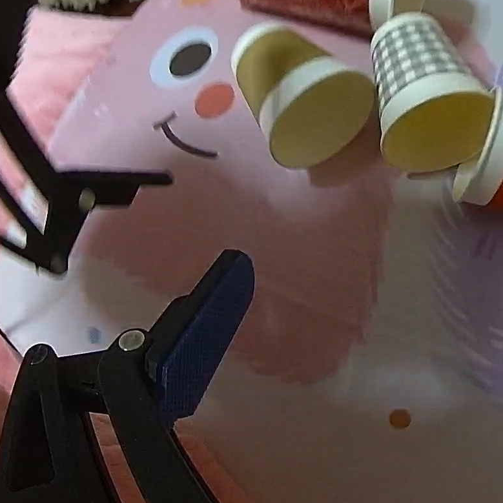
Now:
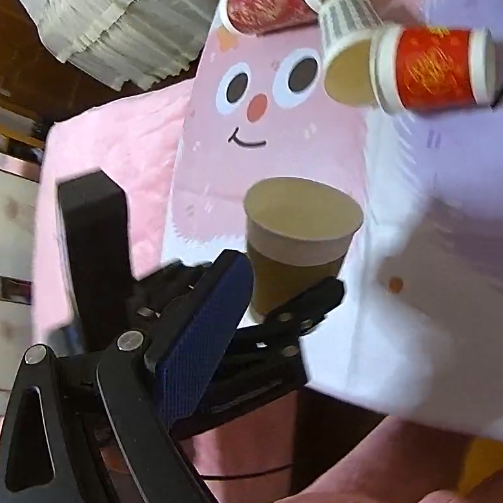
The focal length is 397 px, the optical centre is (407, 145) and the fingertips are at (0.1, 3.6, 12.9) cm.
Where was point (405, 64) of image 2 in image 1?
out of view
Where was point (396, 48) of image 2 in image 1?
out of view
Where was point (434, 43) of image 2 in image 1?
out of view
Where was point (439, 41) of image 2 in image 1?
out of view
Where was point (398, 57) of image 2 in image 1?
out of view
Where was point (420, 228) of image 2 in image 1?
[450, 354]
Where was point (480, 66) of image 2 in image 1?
out of view
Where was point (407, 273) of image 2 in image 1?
[420, 407]
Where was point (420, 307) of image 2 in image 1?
[425, 449]
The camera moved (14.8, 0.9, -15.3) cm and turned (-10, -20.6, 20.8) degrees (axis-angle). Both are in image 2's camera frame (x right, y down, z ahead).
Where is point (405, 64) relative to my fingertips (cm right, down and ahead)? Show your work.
Match in image 1: out of view, so can't triangulate
Estimated depth ≈ 31.3 cm
Right of the camera = (x - centre x) · depth / focal length = (405 - 407) · 31.3 / 397 = -0.2 cm
Down from the camera = (y - centre y) · depth / focal length = (64 - 145) · 31.3 / 397 = -6.4 cm
From the fingertips = (right, down, depth) - fingertips = (-0.2, -6.4, 31.3) - (0.1, 3.6, 12.9) = (-0.3, -10.0, 18.4) cm
Between the fingers? no
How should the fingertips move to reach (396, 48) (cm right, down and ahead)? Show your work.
Match in image 1: out of view, so can't triangulate
Estimated depth ≈ 31.4 cm
Right of the camera ≈ -0.9 cm
Down from the camera ≈ -7.9 cm
From the fingertips = (right, down, depth) - fingertips = (-0.9, -7.9, 31.4) - (0.1, 3.6, 12.9) = (-1.0, -11.5, 18.5) cm
Between the fingers? no
